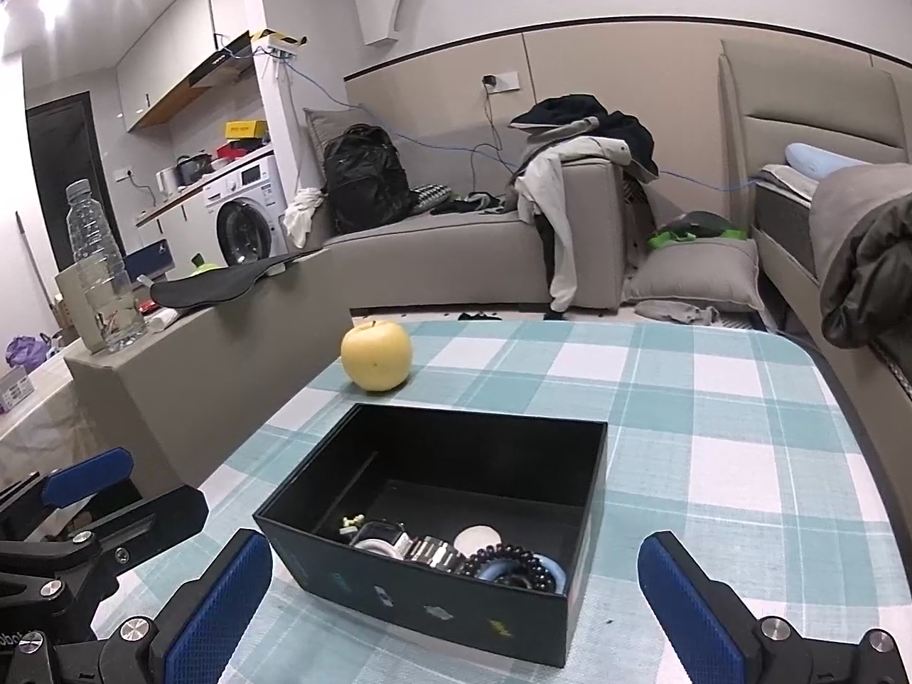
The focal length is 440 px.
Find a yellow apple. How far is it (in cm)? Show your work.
Pixel: (374, 348)
Edges: (377, 320), (377, 391)
Apparent size = 391 - 320 = 71 px
Physical size ≈ 7.3 cm
Distance = focal length × physical size / apparent size = 440 × 7.3 / 71 = 45.2 cm
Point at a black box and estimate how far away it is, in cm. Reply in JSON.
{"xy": [430, 471], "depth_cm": 31.2}
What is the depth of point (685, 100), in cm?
132.8
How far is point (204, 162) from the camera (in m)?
2.086
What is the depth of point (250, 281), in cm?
46.6
